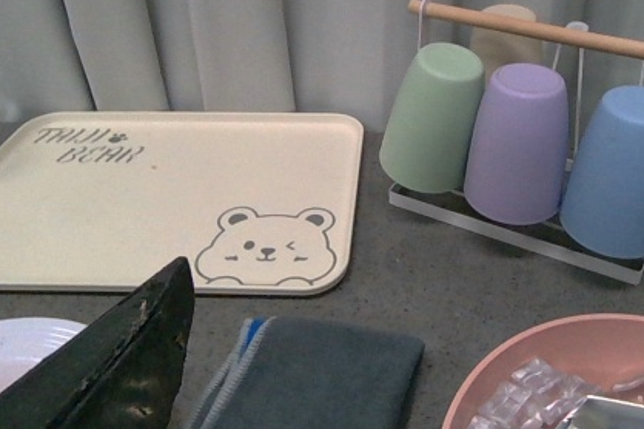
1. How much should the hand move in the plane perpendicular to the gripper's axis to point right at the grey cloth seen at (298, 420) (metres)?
left: 0.060 m and down: 0.263 m
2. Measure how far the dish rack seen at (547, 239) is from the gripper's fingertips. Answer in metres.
roughly 0.428 m
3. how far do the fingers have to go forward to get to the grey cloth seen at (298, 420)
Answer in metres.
roughly 0.157 m
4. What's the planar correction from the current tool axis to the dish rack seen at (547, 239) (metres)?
right: 0.126 m and down: 0.257 m
